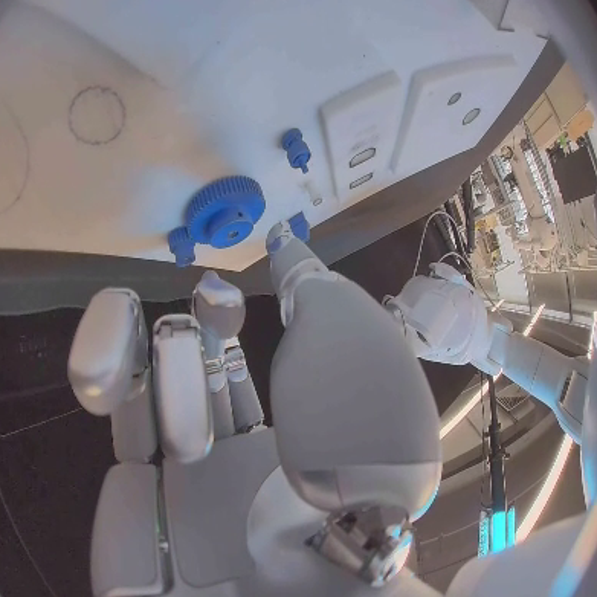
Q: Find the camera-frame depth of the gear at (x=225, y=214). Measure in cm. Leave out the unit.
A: 12.8
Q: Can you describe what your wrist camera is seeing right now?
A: My silver-grey robotic hand reaches toward a pale work surface that holds a large blue gear and a few smaller blue parts. White plates with cut-out holes are also on the surface. Another white robotic limb is visible on the right, with a bright, cluttered room beyond it.
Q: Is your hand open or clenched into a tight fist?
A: It is open, with the fingers extended.
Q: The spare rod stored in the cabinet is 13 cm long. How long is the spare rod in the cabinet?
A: 13 cm
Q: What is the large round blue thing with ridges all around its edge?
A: A gear
